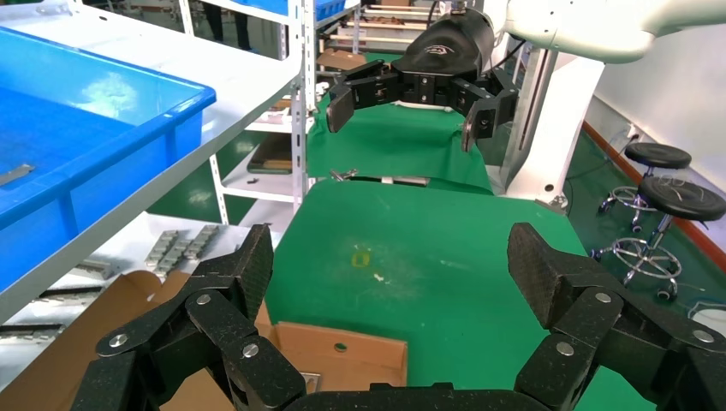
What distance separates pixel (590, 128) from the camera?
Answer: Pixel (590, 128) sits 331.2 cm from the camera.
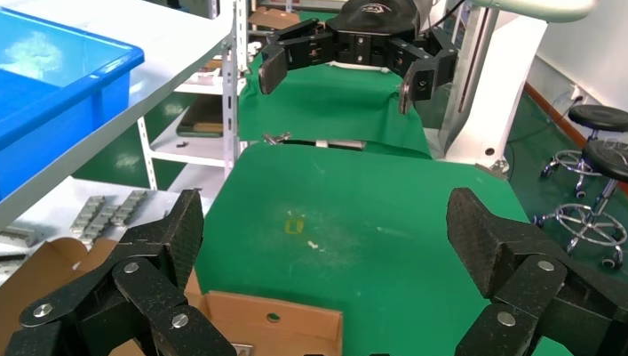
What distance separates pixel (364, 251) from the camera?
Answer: Pixel (364, 251) sits 63.9 cm from the camera.
